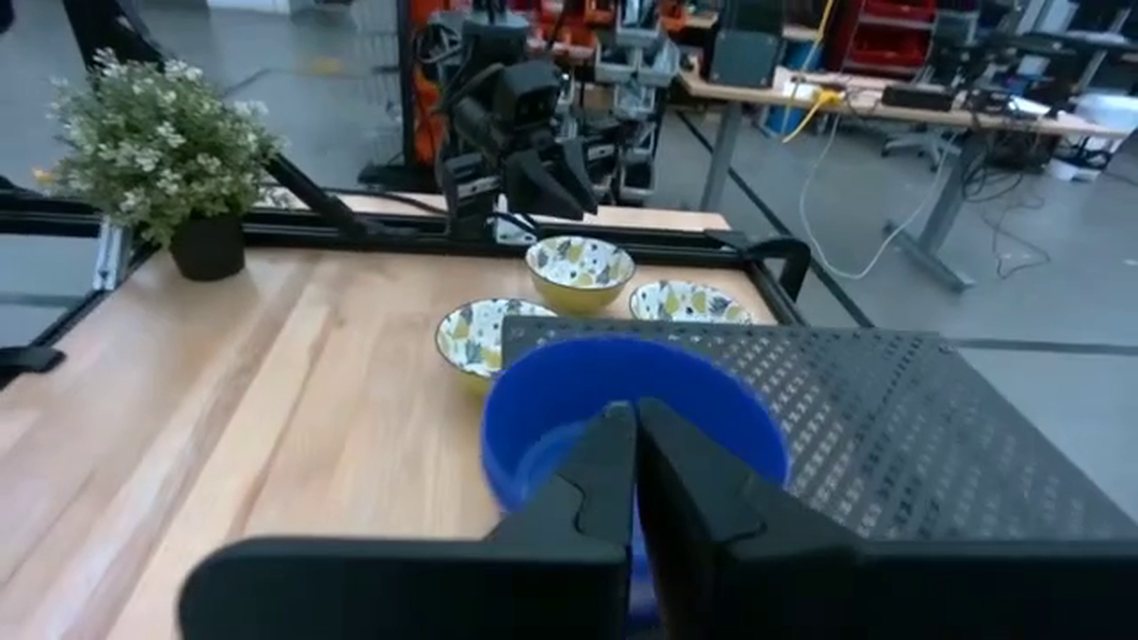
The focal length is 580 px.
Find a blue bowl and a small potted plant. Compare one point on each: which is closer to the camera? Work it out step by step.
Blue bowl: at (578, 374), depth ≈ 25.7 cm
Small potted plant: at (171, 148), depth ≈ 51.0 cm
Compare the depths: 25.7 < 51.0
Closer to the camera: blue bowl
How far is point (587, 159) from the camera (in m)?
0.55
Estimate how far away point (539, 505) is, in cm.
6.6
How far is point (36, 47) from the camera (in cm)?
328.3
